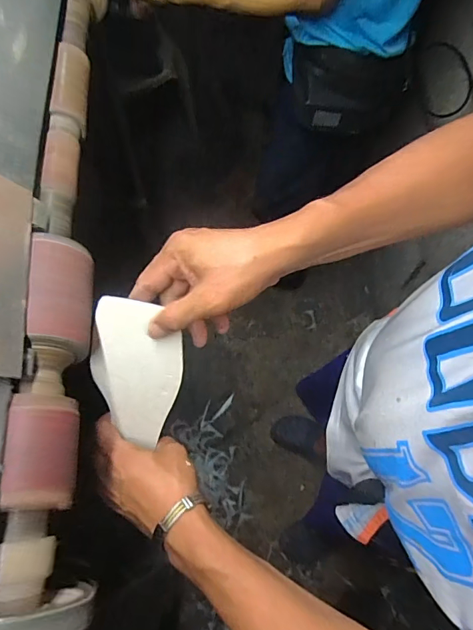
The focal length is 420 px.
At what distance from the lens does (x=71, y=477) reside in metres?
0.29

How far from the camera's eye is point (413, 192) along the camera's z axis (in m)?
0.36

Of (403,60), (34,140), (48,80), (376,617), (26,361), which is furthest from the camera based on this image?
(376,617)

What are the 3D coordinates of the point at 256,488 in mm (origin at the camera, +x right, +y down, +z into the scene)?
(67, 571, 1377)

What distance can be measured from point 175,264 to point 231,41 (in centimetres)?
157.2

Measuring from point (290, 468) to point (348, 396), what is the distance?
85.5cm

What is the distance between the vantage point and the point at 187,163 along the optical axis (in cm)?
160.3

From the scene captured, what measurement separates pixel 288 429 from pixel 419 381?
3.447 ft

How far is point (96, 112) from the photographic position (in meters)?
1.31

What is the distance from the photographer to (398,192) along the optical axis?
13.99 inches

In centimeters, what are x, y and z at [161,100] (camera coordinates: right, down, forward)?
(-28.1, -80.3, 156.9)

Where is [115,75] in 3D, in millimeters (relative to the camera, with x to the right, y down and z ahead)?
(-422, -835, 1460)

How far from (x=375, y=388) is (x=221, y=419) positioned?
3.484ft

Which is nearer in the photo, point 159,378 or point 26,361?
point 26,361

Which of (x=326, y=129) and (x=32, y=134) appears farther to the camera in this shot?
(x=326, y=129)

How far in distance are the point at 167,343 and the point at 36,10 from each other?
374 millimetres

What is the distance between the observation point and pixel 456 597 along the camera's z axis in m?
0.37

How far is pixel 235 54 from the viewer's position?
1653 millimetres

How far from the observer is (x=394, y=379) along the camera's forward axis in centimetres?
40.0

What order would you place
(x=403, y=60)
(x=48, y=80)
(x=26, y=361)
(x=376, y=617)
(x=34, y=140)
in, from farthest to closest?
(x=376, y=617) → (x=403, y=60) → (x=48, y=80) → (x=34, y=140) → (x=26, y=361)

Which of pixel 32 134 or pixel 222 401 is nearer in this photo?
pixel 32 134

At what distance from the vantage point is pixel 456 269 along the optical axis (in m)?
0.36

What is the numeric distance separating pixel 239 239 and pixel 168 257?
2.44 inches
